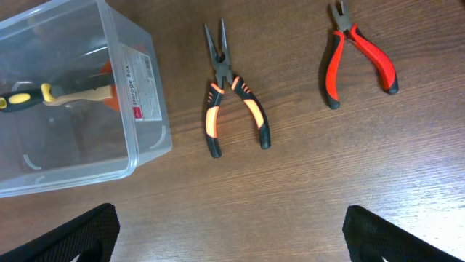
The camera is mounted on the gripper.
Does the container located at (76, 144) come before or after the image centre in a right-to-left scan?
after
For someone looking through this camera's viewfinder, is the container located at (76, 144) on their right or left?
left
